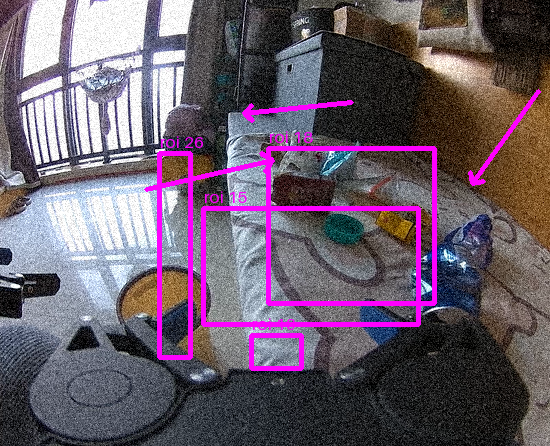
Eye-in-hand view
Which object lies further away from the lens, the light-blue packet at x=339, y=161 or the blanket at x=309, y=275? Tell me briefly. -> Probably the light-blue packet.
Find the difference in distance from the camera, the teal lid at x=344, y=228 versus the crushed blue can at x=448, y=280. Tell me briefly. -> Around 13.5cm deeper.
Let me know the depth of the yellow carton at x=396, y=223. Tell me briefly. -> 32.2cm, roughly.
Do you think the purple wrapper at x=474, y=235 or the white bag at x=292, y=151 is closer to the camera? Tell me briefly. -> The purple wrapper is nearer.
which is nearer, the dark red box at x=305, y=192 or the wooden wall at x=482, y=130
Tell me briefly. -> The dark red box is nearer.
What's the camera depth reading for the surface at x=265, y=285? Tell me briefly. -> Depth: 24.2cm.
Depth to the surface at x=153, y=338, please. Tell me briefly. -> About 7.1cm from the camera.
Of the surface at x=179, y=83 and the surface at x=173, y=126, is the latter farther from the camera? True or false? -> false
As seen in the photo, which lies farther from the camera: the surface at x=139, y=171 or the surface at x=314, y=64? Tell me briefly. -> The surface at x=139, y=171, it's more distant.
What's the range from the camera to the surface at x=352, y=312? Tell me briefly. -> It's about 21.7cm away.
